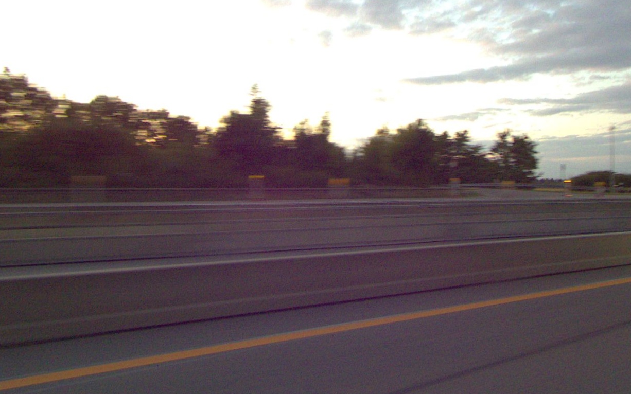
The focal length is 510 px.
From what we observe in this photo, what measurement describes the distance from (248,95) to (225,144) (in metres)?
7.36

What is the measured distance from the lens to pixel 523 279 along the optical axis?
24.5 feet

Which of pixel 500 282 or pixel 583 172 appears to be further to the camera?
pixel 583 172

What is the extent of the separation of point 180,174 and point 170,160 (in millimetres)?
1094

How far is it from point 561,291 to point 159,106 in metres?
55.4

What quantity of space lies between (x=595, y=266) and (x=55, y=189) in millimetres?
25289

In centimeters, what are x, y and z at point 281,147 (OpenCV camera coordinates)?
(-301, -420, 4428)

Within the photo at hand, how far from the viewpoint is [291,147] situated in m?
43.8

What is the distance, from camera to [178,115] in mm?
58327

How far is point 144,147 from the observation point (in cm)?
3372

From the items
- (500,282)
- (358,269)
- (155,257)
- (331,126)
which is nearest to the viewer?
(358,269)

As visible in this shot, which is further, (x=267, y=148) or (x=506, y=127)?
(x=506, y=127)

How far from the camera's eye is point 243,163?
37.4 metres

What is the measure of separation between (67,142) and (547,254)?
29476 millimetres

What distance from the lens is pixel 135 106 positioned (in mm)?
56473

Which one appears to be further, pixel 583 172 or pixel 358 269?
pixel 583 172

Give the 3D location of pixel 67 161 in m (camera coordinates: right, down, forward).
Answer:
(-14.96, -2.06, 29.76)

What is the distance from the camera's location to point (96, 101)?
53198mm

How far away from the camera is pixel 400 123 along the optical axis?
5755 centimetres

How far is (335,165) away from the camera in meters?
42.9

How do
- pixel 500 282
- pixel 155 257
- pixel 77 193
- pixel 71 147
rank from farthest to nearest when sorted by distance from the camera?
pixel 71 147, pixel 77 193, pixel 155 257, pixel 500 282

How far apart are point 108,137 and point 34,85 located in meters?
19.1

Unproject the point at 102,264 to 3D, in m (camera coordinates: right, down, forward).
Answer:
(-3.43, 1.03, 8.03)
